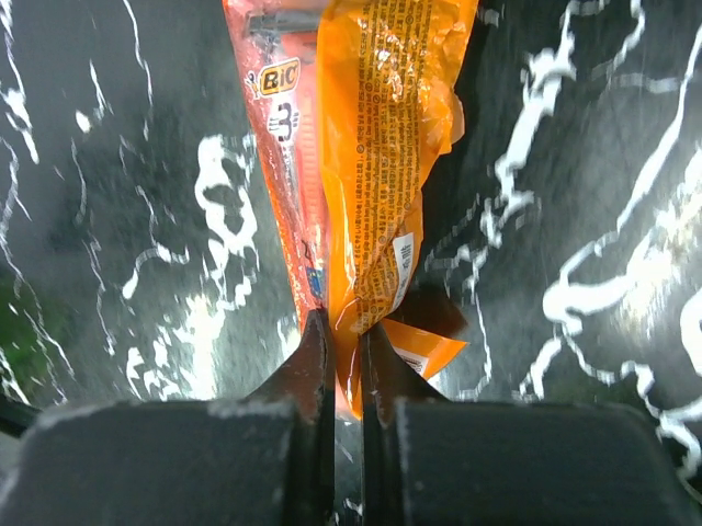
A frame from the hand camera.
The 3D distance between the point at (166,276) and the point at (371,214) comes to 11.9 cm.
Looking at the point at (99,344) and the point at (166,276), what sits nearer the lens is the point at (166,276).
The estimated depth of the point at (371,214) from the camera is 10.8 cm.
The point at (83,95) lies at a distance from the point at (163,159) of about 3.7 cm.
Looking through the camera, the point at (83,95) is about 15.7 cm away.
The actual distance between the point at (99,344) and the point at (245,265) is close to 11.2 cm.
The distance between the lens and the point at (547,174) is 12.5 cm.
